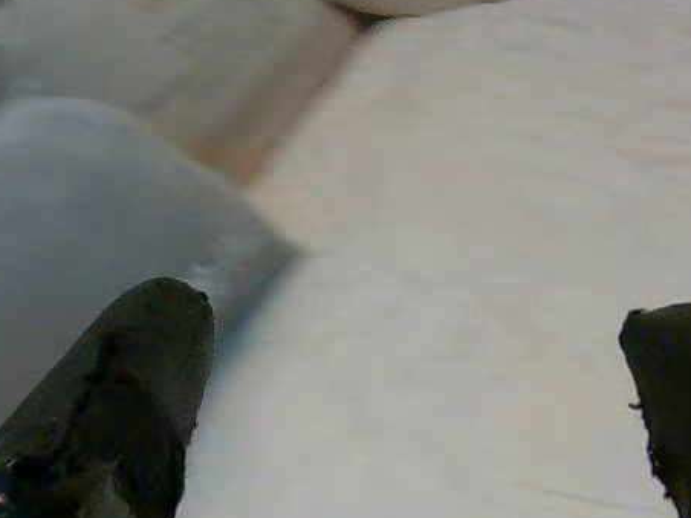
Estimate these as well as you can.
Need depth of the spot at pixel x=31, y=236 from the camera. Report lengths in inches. Roughly 13.7 inches
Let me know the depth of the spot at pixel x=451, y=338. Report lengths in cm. Roughly 38.1 centimetres
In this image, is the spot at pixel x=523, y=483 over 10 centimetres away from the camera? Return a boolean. True
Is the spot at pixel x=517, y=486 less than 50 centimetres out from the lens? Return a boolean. True
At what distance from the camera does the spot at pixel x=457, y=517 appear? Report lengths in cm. Roughly 28.4 centimetres
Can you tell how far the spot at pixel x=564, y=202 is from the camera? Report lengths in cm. Roughly 47.1 centimetres
